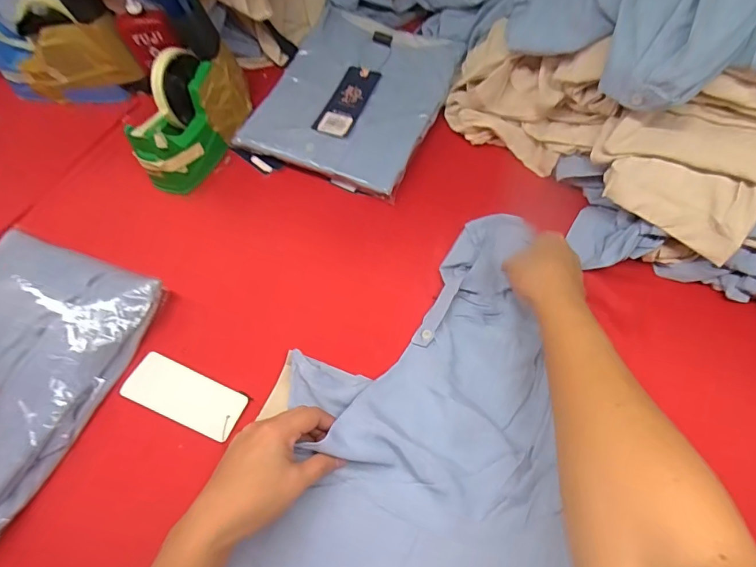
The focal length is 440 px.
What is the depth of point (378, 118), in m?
0.555
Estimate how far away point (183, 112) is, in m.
0.501
